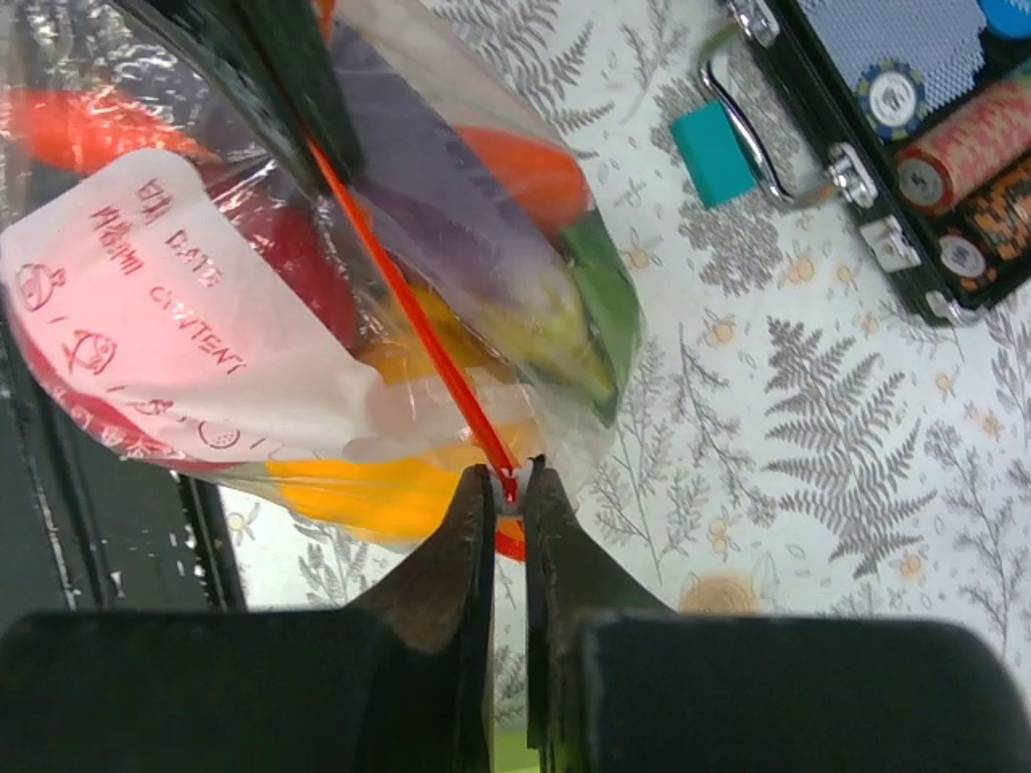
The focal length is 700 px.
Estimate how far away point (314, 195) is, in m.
0.135
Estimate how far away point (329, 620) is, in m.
0.034
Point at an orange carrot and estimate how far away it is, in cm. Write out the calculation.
Location: (76, 128)
Endpoints: (107, 89), (108, 161)
Span in the image = √((108 - 107)² + (161 - 89)²) = 72 px
Real span ≈ 1.4 cm
Depth = focal length × real span / span in the image = 700 × 1.4 / 72 = 13.6 cm
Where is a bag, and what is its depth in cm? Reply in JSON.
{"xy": [227, 334], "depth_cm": 14.5}
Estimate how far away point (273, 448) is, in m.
0.156
